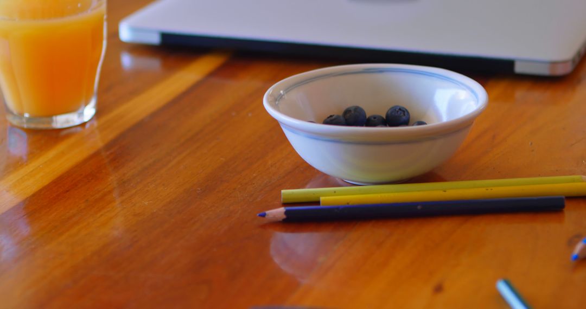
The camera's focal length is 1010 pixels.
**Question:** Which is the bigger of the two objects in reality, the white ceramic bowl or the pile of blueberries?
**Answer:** the white ceramic bowl

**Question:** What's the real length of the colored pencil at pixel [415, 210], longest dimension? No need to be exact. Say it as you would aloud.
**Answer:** eighteen centimetres

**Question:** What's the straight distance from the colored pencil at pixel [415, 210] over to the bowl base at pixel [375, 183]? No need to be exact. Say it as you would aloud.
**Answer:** four centimetres

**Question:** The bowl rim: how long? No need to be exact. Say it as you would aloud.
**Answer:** thirteen centimetres

